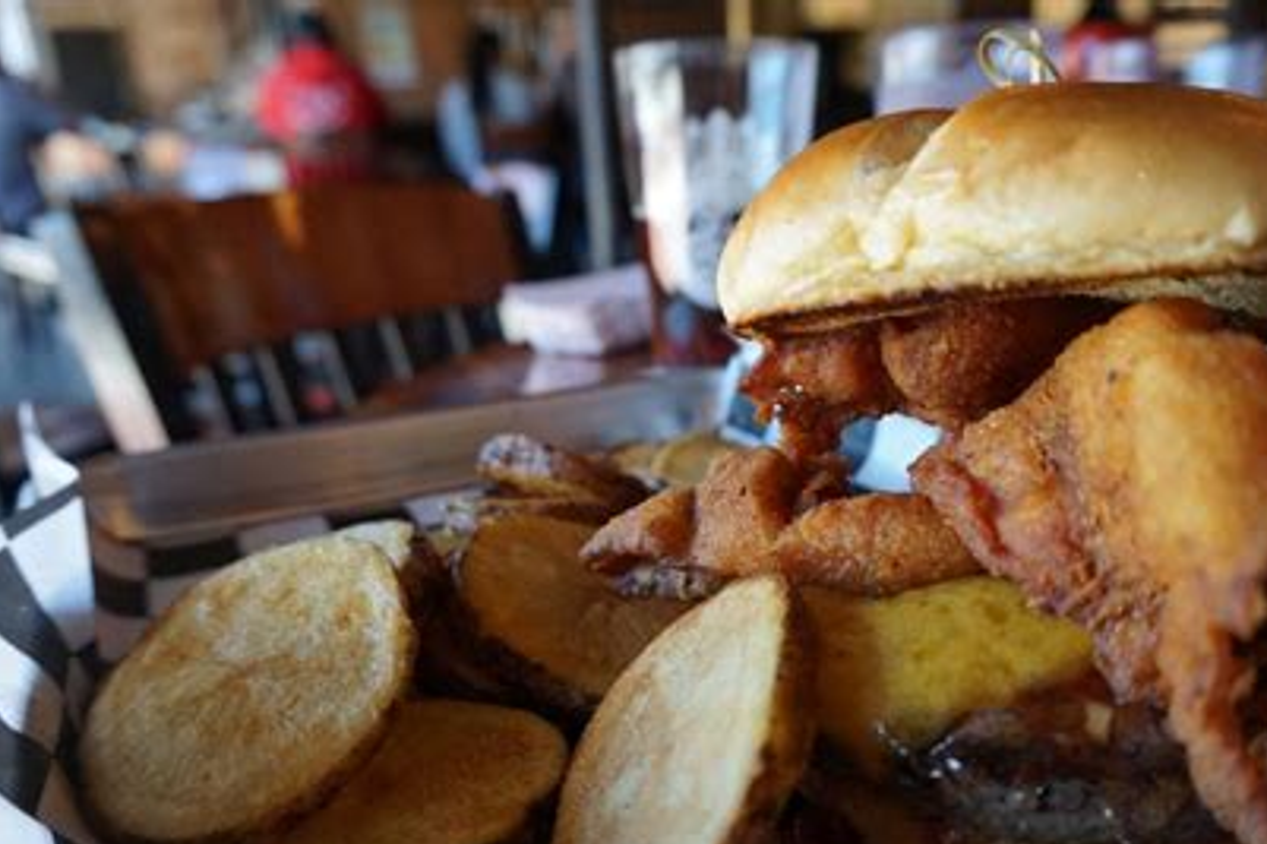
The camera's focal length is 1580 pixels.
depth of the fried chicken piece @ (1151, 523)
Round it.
26 cm
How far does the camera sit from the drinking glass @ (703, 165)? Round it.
58 cm
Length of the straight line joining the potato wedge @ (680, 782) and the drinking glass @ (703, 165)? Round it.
34 cm
